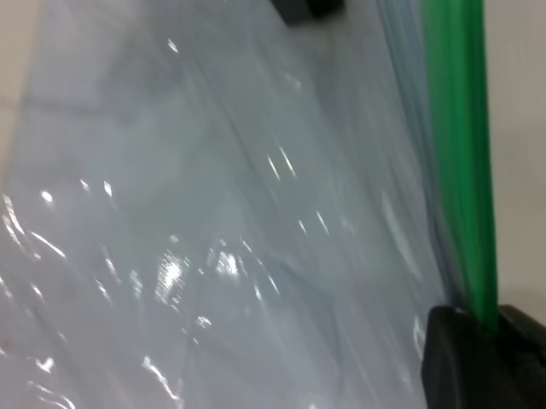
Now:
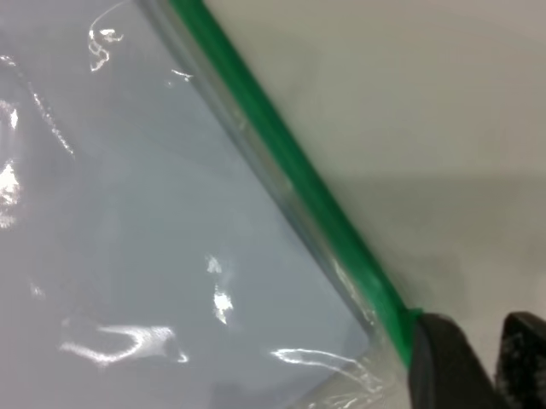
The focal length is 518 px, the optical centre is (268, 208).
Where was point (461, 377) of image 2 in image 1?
on the gripper
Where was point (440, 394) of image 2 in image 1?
on the gripper
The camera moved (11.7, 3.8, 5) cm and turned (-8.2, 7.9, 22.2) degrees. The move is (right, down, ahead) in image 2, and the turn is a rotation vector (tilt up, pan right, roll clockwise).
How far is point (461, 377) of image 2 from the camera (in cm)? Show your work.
Match in image 1: it moves with the camera, so can't triangulate
Depth ≈ 9.5 cm
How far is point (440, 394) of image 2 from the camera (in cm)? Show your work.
Match in image 1: it moves with the camera, so can't triangulate
Depth ≈ 9.0 cm
